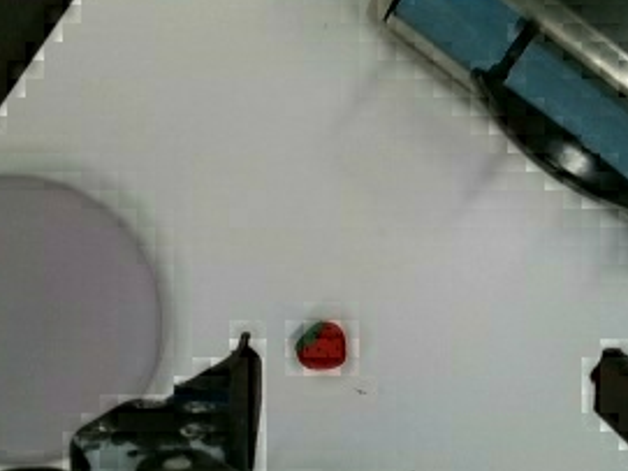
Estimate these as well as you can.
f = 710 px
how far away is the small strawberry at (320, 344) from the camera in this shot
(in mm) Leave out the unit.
587
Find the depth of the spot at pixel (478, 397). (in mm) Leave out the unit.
607
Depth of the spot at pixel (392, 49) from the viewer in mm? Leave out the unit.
615
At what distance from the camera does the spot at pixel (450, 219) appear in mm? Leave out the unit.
612
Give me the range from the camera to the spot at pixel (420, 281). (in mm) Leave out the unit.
608
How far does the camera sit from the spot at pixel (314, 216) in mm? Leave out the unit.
605
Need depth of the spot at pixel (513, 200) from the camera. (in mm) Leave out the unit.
616
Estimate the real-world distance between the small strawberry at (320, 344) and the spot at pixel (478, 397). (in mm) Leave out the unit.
142
